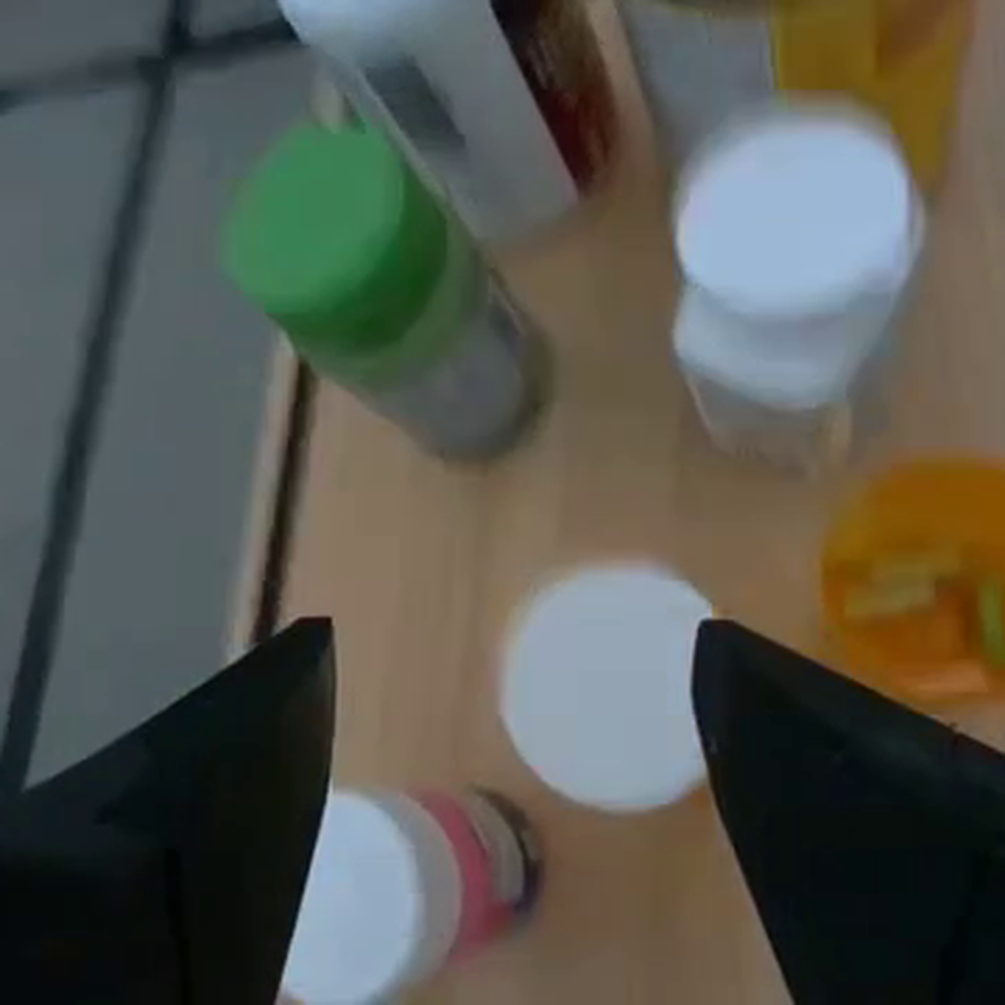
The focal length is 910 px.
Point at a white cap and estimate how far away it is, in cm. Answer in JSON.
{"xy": [596, 688], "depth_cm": 16.9}
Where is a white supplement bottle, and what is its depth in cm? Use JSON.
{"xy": [799, 221], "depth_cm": 15.5}
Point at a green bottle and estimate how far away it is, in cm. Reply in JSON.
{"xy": [353, 261], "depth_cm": 17.8}
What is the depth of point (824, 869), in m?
0.078
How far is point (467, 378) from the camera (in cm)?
21.8
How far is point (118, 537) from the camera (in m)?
1.516
